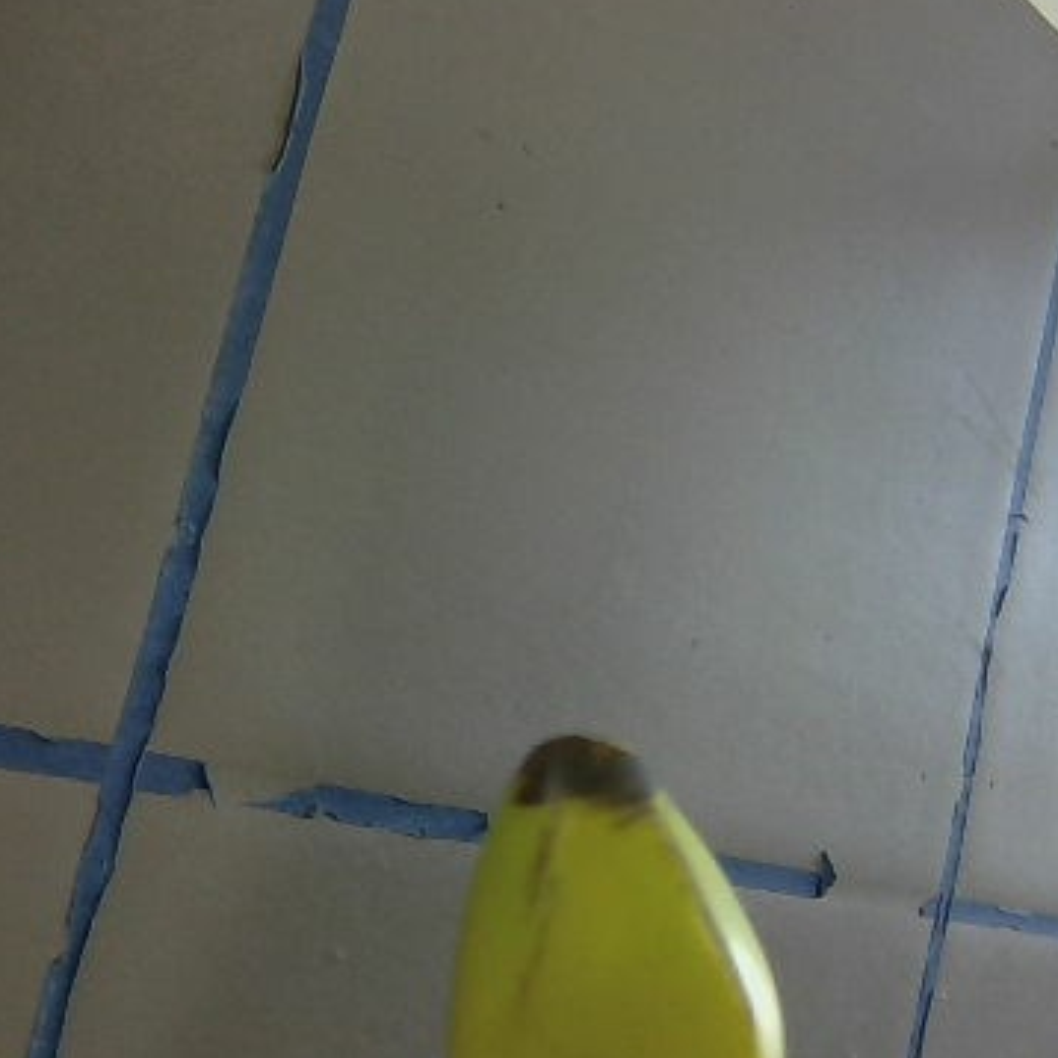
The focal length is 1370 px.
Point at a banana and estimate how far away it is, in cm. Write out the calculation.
Position in the image: (616, 1032)
Opposite edges: (459, 951), (760, 951)
Span in the image = 760 - 459 = 301 px
Actual span: about 3.1 cm
Depth = focal length * actual span / span in the image = 1370 * 3.1 / 301 = 14.1 cm
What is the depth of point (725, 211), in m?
0.49
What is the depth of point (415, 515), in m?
0.41
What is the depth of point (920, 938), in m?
0.58
